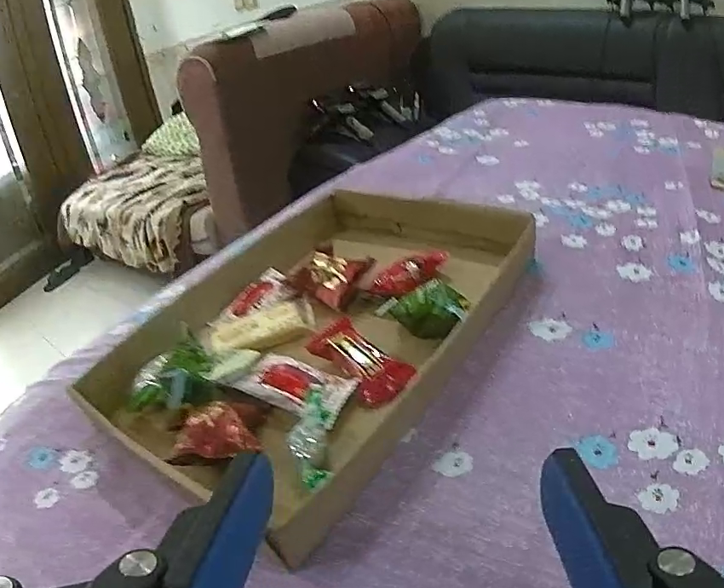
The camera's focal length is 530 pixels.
the camera and the dark sofa seen at x=666, y=60 more than 82 centimetres apart? yes
Quick one: depth of point x=507, y=91? (in centimeters) Use a full sentence. The distance between the lens and point x=507, y=91 is 155.0 centimetres.
What's the as-the-crow-flies distance from the pale bar seen at x=257, y=332 to point x=462, y=262? (in centimeters) Use a full sentence. A straight line from the pale bar seen at x=257, y=332 to point x=462, y=262 would be 16.6 centimetres long.
Answer this for the image: point x=410, y=108 closer to the camera than the pale bar seen at x=257, y=332? no
Is it point x=267, y=442 or point x=246, y=256 that's closer to the camera? Use a full sentence. Comparing how far point x=267, y=442 and point x=246, y=256 are from the camera, the nearer is point x=267, y=442.
Along the viewing direction, how far away is point x=462, y=262? (in centimeters) Use a full sentence. Point x=462, y=262 has a depth from the camera of 40.5 centimetres.
